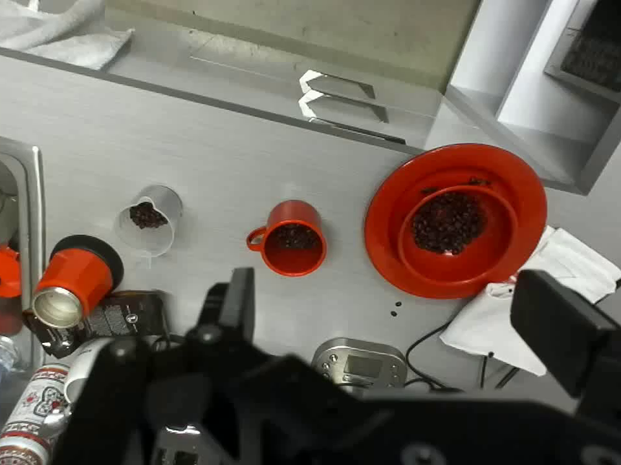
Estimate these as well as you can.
Query: Which one's nearer, the spot at pixel (401, 109) or the spot at pixel (84, 290)?
Result: spot at pixel (84, 290)
Query: From the camera, how far is the spot at pixel (537, 108) (inches)? Leave out the unit.
Result: 42.7
Query: For this image, determine the depth of the spot at pixel (126, 298). (Unit: inches) Leave out the unit.
Result: 29.8
Query: Find the depth of the spot at pixel (391, 109). (Unit: inches) Leave out the unit.
Result: 40.9
